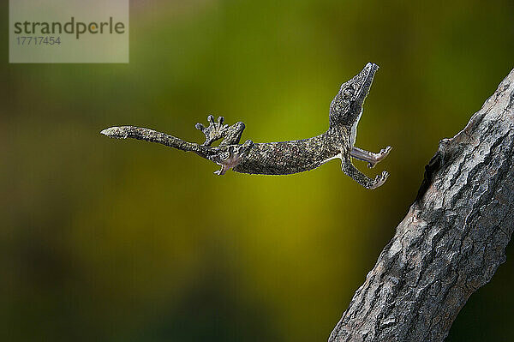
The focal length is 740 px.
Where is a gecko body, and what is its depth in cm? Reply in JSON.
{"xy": [283, 150], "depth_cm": 48.8}
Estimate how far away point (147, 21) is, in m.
0.666
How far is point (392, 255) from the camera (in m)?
0.530
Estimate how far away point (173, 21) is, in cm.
66.6
